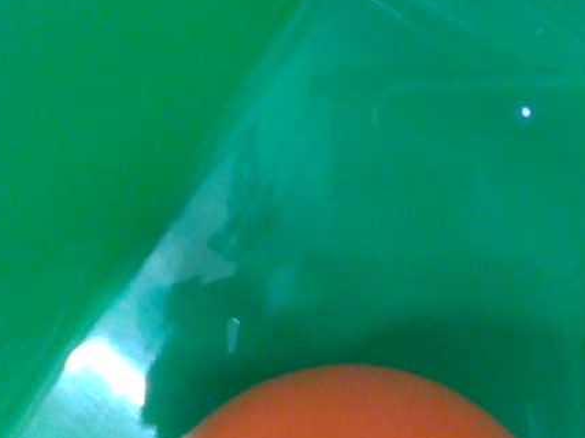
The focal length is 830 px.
(1) Please tell me the depth of pixel x=277, y=357 as seen from the camera.
A) 4.3 inches
B) 6.6 inches
Solution: B) 6.6 inches
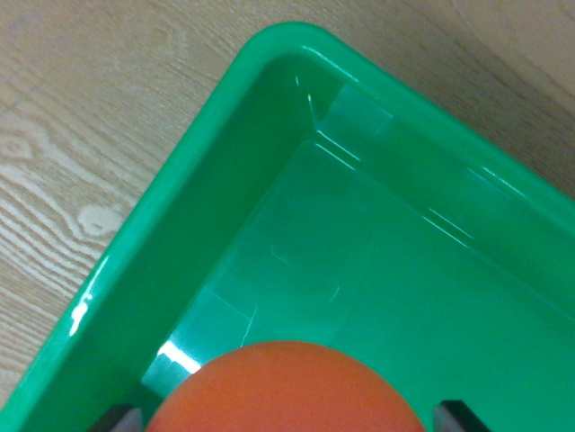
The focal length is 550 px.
(2) Please tell me the depth of the green tray near x=269, y=99 as seen from the camera.
A) 9.6 inches
B) 4.8 inches
Solution: A) 9.6 inches
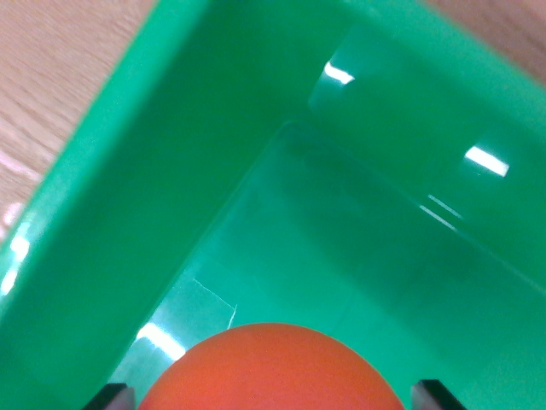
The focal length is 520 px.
(3) Please tell me the depth of pixel x=336, y=217 as seen from the camera.
A) 10.5 inches
B) 5.9 inches
C) 3.3 inches
Solution: A) 10.5 inches
